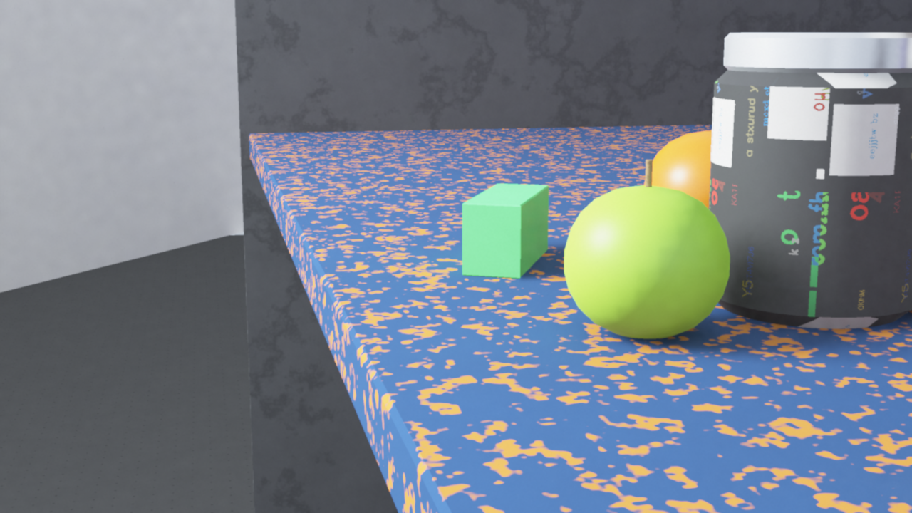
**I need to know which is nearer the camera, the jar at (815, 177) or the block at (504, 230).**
Looks like the jar.

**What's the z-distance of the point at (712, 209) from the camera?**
The depth is 45.5 cm.

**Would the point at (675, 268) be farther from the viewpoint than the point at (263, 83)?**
No.

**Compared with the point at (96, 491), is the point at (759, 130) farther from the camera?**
No.

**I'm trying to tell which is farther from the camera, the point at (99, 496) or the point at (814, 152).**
I think the point at (99, 496).

